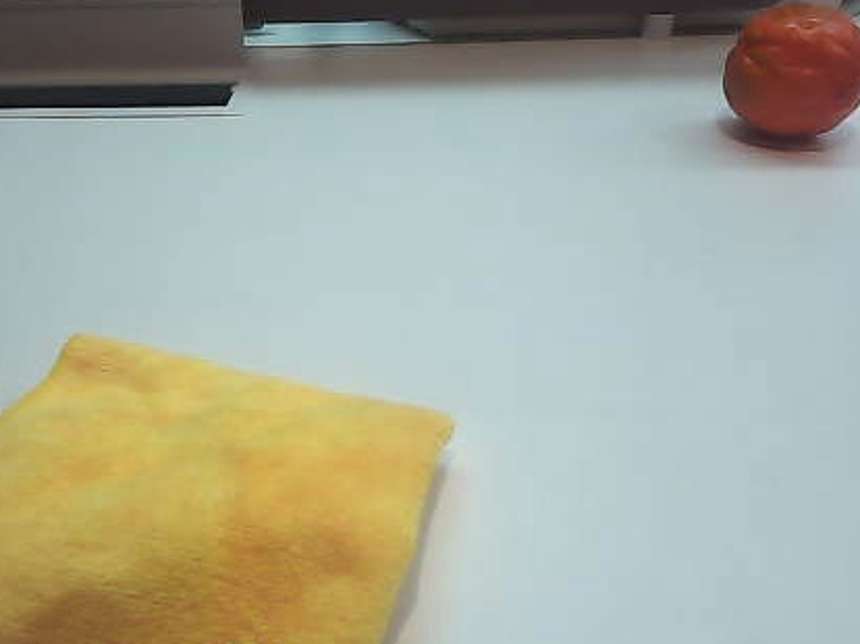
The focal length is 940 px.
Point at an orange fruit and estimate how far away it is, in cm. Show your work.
Pixel: (798, 61)
Edges: (797, 3), (797, 136)
Span in the image = 136 - 3 = 133 px
Physical span ≈ 7.3 cm
Depth = focal length × physical span / span in the image = 940 × 7.3 / 133 = 51.6 cm
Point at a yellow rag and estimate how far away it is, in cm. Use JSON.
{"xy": [160, 512], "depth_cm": 27.3}
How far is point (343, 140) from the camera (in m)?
0.593
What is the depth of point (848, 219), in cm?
47.4
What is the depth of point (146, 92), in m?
0.686
